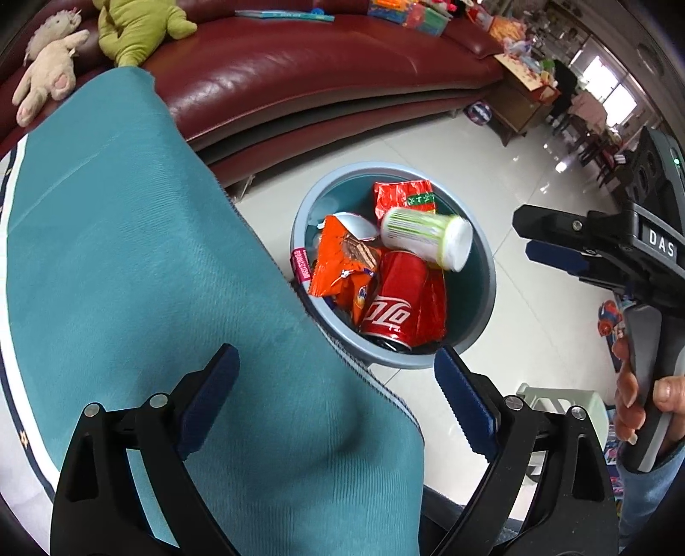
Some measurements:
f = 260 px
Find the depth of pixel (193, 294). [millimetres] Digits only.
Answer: 127
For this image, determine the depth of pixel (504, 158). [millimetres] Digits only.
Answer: 1230
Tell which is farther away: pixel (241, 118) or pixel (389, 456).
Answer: pixel (241, 118)
